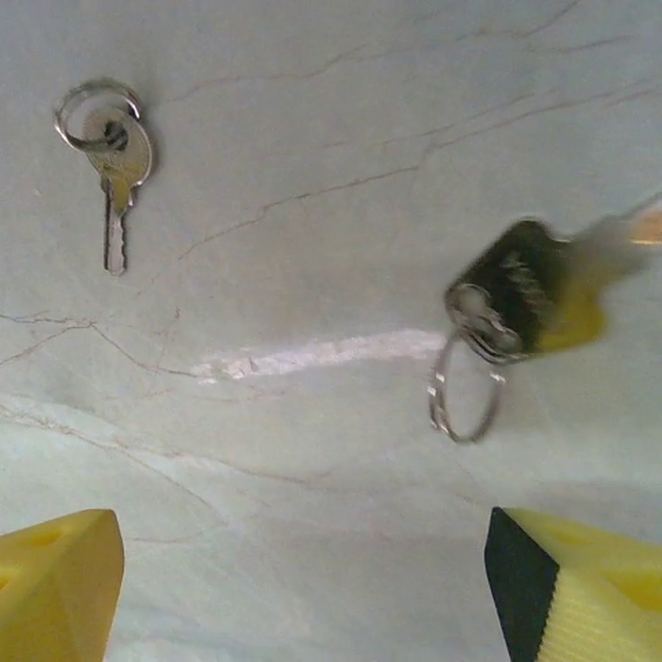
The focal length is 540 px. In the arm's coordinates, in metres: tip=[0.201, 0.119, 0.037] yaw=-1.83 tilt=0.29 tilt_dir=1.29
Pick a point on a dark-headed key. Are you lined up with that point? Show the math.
Dark-headed key: at (516, 297)
Where the gripper would land: (342, 433)
Error right in the image ≈ 0.030 m
Error up in the image ≈ 0.036 m
Image right, in the arm's axes = (cos(yaw), sin(yaw)) = (cos(-1.83), sin(-1.83)) = (-0.256, -0.967)
Image up, in the arm's axes = (-sin(yaw), cos(yaw)) = (0.967, -0.256)
Move = error right * image right + error up * image up = 0.030 * (-0.256, -0.967) + 0.036 * (0.967, -0.256) = (0.027, -0.038) m
Goal = tip + move = (0.201, 0.119) + (0.027, -0.038) = (0.228, 0.081) m
Length of the move = sqrt(0.027^2 + (-0.038)^2) = 0.047 m
Lined up (within 0.02 m)? 0.047 >= 0.02, so no
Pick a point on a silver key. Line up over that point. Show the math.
Silver key: at (116, 151)
Where the gripper would land: (342, 433)
Error right in the image ≈ -0.044 m
Error up in the image ≈ 0.059 m
Image right, in the arm's axes = (cos(yaw), sin(yaw)) = (cos(-1.83), sin(-1.83)) = (-0.256, -0.967)
Image up, in the arm's axes = (-sin(yaw), cos(yaw)) = (0.967, -0.256)
Move = error right * image right + error up * image up = -0.044 * (-0.256, -0.967) + 0.059 * (0.967, -0.256) = (0.068, 0.027) m
Goal = tip + move = (0.201, 0.119) + (0.068, 0.027) = (0.269, 0.146) m
Length of the move = sqrt(0.068^2 + 0.027^2) = 0.073 m
Lined up before moving (within 0.02 m)? 0.073 >= 0.02, so no
